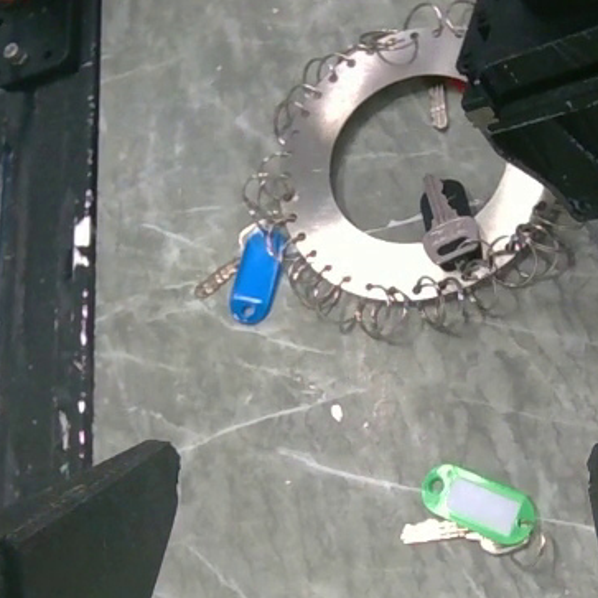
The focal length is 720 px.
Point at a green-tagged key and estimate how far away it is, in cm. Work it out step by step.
Location: (491, 508)
Opposite edges: (425, 478), (532, 529)
Size in the image = sqrt((532 - 425)^2 + (529 - 478)^2) = 119 px
Actual size: about 4.9 cm
Distance from the camera = focal length * actual size / size in the image = 720 * 4.9 / 119 = 29.6 cm
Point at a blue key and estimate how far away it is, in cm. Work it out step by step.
Location: (262, 247)
Opposite edges: (245, 324), (268, 231)
Size in the image = sqrt((268 - 245)^2 + (324 - 231)^2) = 96 px
Actual size: about 4.8 cm
Distance from the camera = focal length * actual size / size in the image = 720 * 4.8 / 96 = 36.0 cm
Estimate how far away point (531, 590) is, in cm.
27.8
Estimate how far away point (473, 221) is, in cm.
31.4
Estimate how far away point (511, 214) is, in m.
0.32
